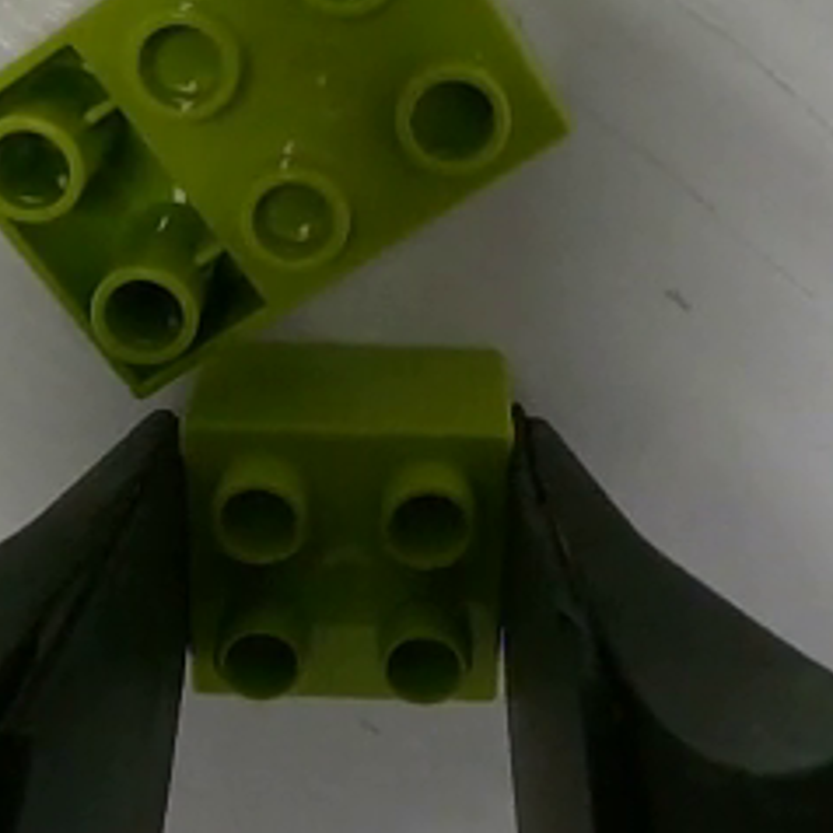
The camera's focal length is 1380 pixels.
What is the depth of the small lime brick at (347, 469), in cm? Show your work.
Actual size ≈ 3.6 cm
Edges: (342, 696), (350, 343)
Apparent size = √((350 - 342)² + (696 - 343)²) = 353 px
Distance = focal length · actual size / apparent size = 1380 · 3.6 / 353 = 14.1 cm
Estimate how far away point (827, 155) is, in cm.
14.0
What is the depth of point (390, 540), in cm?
12.7
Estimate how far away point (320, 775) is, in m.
0.170
